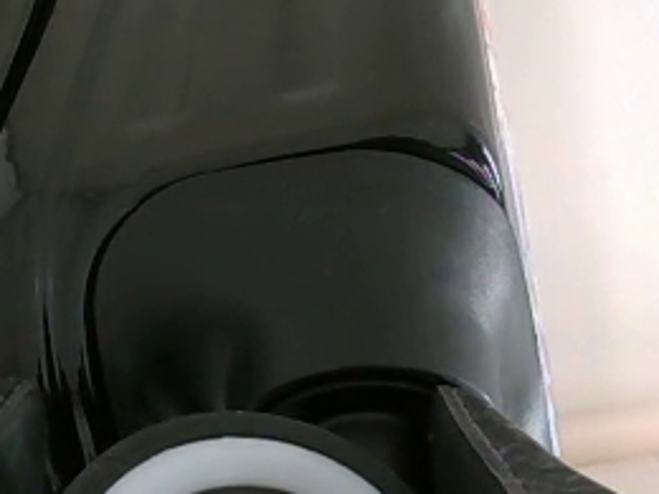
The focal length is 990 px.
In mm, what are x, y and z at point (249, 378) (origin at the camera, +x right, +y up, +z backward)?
(-12, -20, -149)

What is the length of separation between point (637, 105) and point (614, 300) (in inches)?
9.45

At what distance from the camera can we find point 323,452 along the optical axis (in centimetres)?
11.8

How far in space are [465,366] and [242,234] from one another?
0.043m

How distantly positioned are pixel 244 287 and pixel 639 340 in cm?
79.7

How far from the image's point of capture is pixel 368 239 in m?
0.156

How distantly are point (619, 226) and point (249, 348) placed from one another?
0.645 metres

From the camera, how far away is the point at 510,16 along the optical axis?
1.897 feet

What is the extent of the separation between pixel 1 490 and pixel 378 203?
73 millimetres

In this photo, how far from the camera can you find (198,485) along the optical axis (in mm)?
114

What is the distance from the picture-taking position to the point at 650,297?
834mm

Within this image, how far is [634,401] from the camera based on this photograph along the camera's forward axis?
38.90 inches

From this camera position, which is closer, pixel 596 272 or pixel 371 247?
pixel 371 247

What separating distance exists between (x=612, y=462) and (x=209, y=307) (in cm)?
95.8

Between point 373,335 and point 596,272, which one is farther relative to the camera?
point 596,272

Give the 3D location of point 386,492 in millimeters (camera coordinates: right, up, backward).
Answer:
(7, -29, -118)

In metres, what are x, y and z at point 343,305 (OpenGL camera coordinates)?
(0.002, -0.009, -0.150)

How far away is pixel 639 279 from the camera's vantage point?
0.812 m

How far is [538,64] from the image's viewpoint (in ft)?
1.998

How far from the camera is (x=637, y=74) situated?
2.036ft
